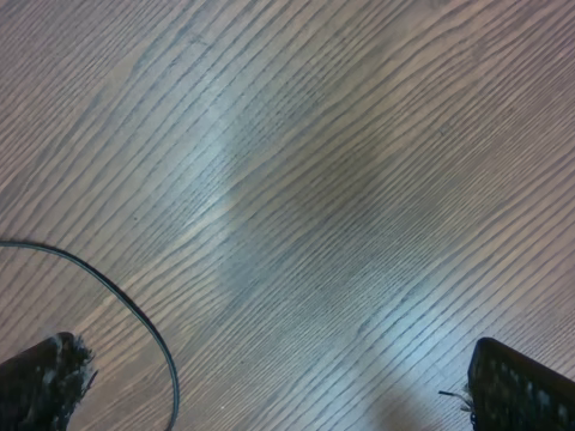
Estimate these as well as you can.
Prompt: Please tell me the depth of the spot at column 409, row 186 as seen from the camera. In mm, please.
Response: 318

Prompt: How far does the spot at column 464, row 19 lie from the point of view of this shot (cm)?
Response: 29.5

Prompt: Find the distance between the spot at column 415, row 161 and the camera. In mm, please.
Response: 314

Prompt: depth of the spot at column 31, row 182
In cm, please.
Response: 30.6

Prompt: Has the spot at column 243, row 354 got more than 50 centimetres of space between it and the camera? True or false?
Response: False.

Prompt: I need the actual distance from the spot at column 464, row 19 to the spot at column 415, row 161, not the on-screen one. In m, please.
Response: 0.112

